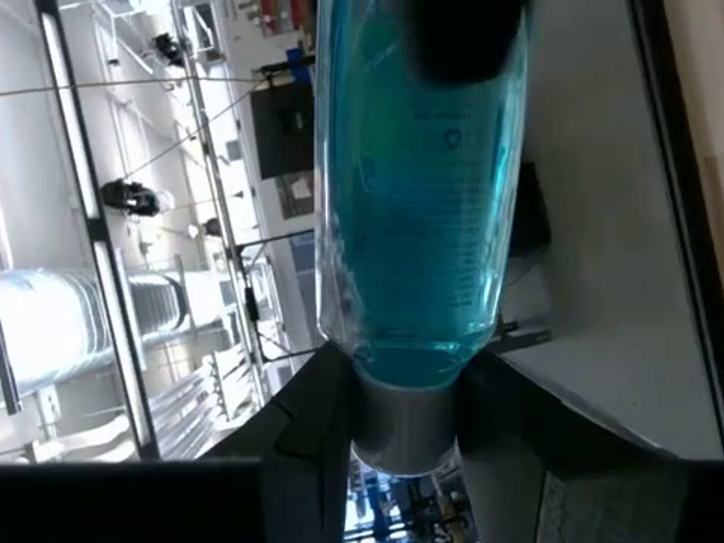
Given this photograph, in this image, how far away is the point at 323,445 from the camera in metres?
0.063

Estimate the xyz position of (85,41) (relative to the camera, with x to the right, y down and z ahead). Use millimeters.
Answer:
(-2005, -1665, 3495)

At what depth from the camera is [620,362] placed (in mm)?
2211

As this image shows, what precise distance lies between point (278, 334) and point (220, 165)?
4.544ft

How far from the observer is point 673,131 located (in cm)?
42.0

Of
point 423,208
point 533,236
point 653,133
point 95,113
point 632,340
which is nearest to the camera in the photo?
point 423,208

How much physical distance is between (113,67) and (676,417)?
164.03 inches

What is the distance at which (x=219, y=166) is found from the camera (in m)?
3.783

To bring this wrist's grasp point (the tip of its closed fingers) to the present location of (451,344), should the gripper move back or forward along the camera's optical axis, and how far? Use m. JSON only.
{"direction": "back", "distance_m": 0.026}

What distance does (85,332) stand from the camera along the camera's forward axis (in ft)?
8.836

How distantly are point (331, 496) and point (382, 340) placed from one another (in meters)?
0.026

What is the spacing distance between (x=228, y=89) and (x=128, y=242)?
1.407m

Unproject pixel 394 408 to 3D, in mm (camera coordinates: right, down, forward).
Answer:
(6, 24, 87)

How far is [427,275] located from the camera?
8.0cm

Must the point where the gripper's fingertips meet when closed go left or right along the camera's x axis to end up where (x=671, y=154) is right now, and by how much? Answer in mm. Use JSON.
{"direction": "right", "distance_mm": 257}

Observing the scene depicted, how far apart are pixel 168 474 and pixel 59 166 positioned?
3.777m

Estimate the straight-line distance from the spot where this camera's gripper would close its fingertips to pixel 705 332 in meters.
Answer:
0.419

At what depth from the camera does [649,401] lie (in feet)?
6.708

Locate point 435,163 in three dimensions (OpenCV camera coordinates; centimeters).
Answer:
(1.1, -1.6, 7.5)

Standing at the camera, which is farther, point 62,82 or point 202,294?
point 202,294

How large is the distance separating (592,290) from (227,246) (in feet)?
8.689

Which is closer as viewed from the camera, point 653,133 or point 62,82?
point 653,133

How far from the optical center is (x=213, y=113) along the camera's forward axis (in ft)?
12.601

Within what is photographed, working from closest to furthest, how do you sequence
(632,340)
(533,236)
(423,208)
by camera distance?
1. (423,208)
2. (632,340)
3. (533,236)

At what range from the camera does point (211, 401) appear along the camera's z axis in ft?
12.657

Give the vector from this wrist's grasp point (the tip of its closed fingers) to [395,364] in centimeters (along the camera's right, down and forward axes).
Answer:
(-0.3, -0.4, -2.5)
